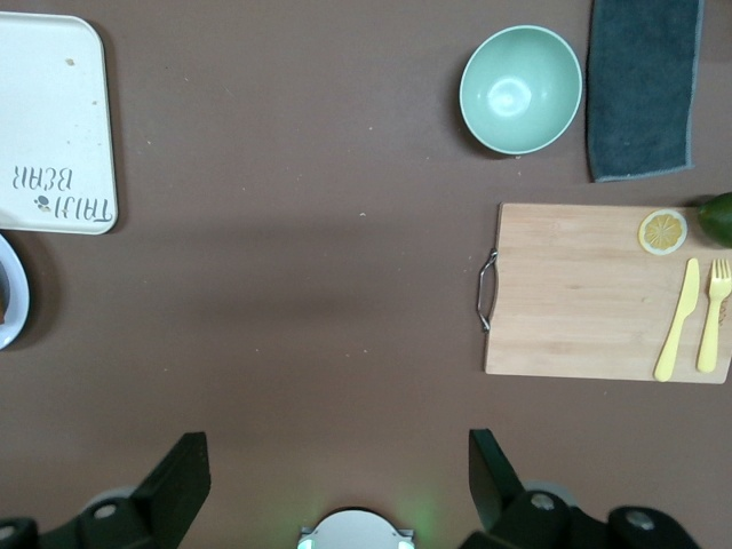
distance from camera to the board seen at (594, 292)? Roughly 0.58 meters.
The board seen at (594, 292) is how far from the surface at (167, 199)? It's about 0.58 meters.
What's the camera depth reading for the surface at (103, 283)? Somewhere near 0.62 meters.
What's the front-to-back distance from the surface at (167, 199) to the surface at (342, 468), relative to the camera? Estimated 0.09 meters.
What distance separates the surface at (104, 215) from the surface at (342, 468)? Around 0.50 meters, point to point.
